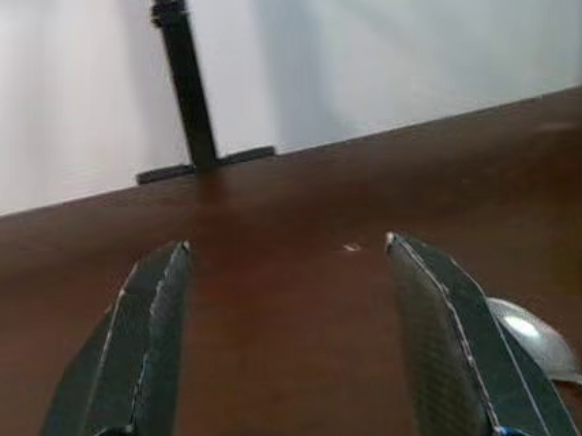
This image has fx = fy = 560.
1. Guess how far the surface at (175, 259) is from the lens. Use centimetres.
10.0
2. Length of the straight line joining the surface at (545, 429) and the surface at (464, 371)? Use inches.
0.4
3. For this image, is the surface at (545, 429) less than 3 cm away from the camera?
no
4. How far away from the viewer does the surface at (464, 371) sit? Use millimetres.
76
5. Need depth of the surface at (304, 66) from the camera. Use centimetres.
92.4
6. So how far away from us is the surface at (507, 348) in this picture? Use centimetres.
7.8
